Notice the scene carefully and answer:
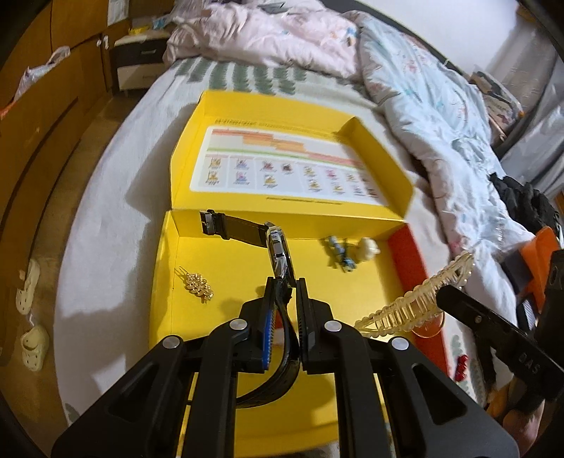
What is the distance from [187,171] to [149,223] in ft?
0.275

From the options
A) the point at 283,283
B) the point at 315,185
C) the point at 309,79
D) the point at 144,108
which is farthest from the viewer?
the point at 309,79

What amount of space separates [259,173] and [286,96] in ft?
1.103

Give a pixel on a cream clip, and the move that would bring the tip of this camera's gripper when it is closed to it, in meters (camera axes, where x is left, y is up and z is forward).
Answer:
(368, 248), offset (-0.115, 0.009, 0.144)

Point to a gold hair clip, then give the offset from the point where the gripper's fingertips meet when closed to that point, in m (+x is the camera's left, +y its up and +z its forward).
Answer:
(199, 286), offset (0.093, -0.029, 0.096)

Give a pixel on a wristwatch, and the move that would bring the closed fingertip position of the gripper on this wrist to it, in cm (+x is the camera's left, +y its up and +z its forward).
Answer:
(280, 254), offset (0.1, 2.1, -1.2)

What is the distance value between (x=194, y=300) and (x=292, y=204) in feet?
0.522

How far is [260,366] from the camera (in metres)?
0.064

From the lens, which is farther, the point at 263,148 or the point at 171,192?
the point at 263,148

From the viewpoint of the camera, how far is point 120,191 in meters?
0.253

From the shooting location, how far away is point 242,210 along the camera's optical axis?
0.773 ft

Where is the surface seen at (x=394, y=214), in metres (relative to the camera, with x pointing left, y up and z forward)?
(-0.167, 0.023, 0.298)

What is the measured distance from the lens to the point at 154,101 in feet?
1.237

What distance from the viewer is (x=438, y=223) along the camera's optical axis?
0.396m

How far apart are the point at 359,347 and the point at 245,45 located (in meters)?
0.737

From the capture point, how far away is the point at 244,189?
0.839 feet

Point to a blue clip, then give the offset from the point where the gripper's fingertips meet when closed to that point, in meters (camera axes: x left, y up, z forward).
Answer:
[340, 255], offset (-0.077, -0.001, 0.153)

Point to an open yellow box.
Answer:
(226, 317)

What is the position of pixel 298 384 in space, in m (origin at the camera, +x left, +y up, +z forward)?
(-0.016, -0.168, 0.194)

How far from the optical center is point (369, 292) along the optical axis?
273mm

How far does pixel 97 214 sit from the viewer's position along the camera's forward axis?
233 mm

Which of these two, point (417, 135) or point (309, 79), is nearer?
point (417, 135)
